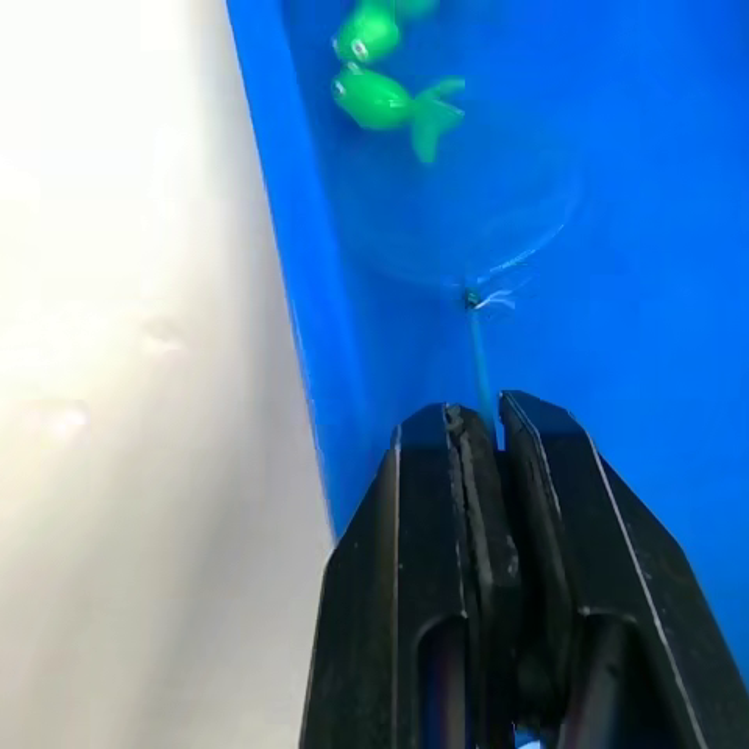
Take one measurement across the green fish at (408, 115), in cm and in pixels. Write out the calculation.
Real size: about 3.2 cm
Edges: (340, 106), (458, 123)
Size in the image = sqrt((458 - 340)^2 + (123 - 106)^2) = 119 px
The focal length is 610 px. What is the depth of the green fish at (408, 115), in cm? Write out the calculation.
Depth = focal length * real size / size in the image = 610 * 3.2 / 119 = 16.4 cm
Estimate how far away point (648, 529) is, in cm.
6.3
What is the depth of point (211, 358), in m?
0.181
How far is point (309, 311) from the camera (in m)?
0.097
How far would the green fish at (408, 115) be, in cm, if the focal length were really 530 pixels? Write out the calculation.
Depth = focal length * real size / size in the image = 530 * 3.2 / 119 = 14.3 cm
